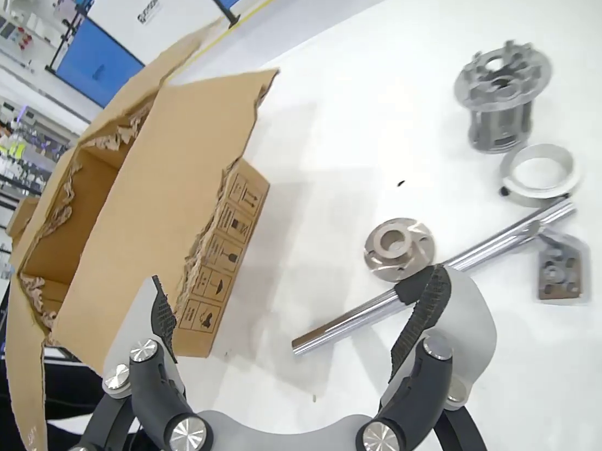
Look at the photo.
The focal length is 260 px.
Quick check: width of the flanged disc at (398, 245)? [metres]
0.058 metres
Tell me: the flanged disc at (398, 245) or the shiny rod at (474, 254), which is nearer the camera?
The shiny rod
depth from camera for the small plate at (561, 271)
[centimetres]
15.2 centimetres
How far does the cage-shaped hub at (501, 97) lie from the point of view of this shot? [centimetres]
15.8 centimetres
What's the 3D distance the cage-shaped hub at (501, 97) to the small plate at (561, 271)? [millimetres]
119 millimetres
